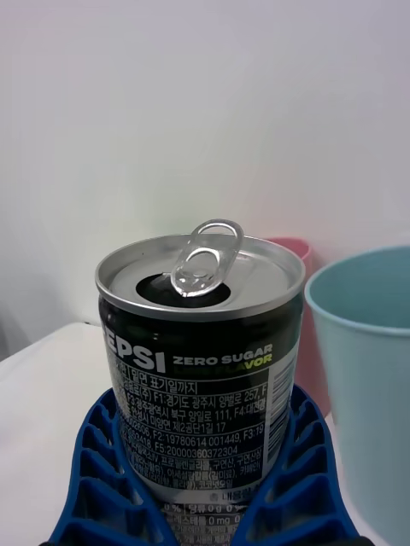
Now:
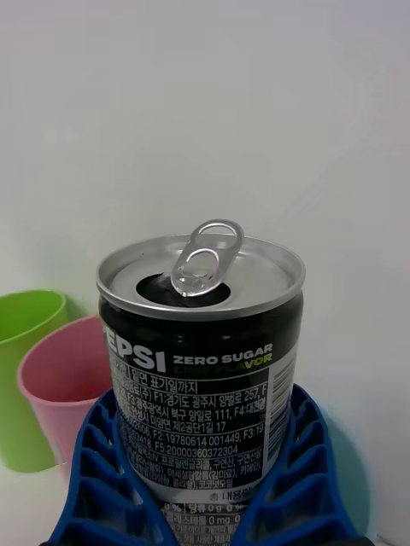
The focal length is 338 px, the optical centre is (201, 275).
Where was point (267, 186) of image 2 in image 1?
[389, 77]
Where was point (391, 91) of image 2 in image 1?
out of view
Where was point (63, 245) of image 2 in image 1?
[186, 195]
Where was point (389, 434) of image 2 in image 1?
out of view
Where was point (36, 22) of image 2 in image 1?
[171, 5]
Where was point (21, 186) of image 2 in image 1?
[148, 152]
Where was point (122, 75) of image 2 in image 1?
[249, 23]
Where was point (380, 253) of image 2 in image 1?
out of view
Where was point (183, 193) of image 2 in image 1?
[306, 110]
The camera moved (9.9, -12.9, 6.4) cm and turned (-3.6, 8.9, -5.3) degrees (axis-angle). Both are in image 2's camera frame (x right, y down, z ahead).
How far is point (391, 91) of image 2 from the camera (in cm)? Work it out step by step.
Match in image 1: out of view, so can't triangulate
Estimated depth: about 21.3 cm
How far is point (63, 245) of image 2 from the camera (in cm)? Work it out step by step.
Match in image 1: (186, 195)
Lens distortion: small
Without the rotation = (186, 195) rotated by (3.6, -8.9, 5.3) degrees = (141, 167)
Disparity in x = 141 - 63 = 78 px
Pixels from centre = 141 - 201 = -60 px
Depth = (focal length * move right - pixels from centre * move ahead) / disparity = (338 * 9.9 - (-60) * 6.4) / 78 = (3346.2 - (-384)) / 78 = 3730.2 / 78 = 47.8 cm
